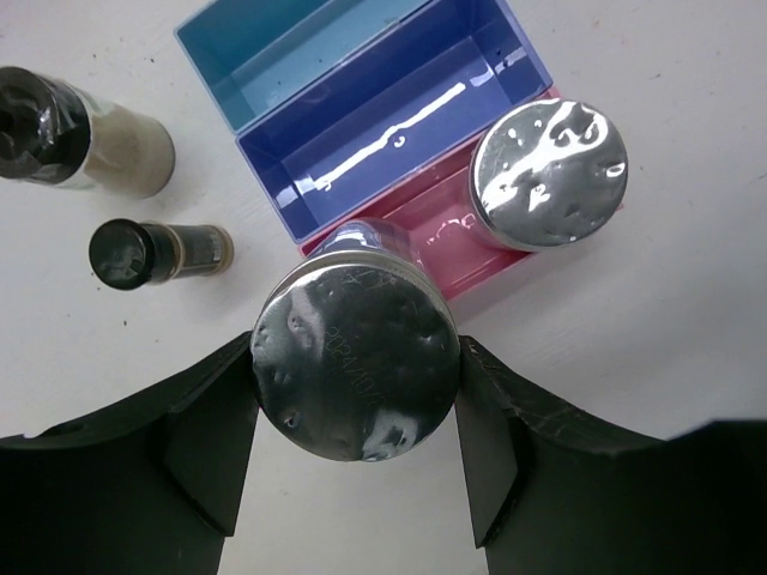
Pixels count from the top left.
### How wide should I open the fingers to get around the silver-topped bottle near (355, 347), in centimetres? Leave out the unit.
5.7

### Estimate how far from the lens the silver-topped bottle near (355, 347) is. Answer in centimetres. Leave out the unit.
12.2

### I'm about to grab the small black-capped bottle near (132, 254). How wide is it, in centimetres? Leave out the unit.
3.6

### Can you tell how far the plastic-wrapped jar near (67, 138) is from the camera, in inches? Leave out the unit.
10.4

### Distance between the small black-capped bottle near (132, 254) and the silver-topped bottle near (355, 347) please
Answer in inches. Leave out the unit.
7.7

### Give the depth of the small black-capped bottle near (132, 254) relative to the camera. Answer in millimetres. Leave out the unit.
263

